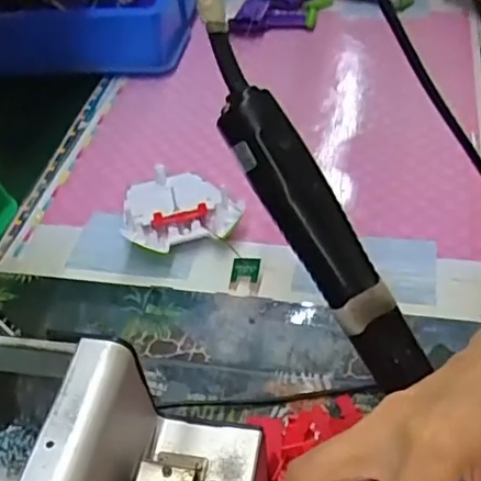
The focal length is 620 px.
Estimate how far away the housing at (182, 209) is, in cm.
53.8
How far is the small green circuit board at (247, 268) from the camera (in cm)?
48.6
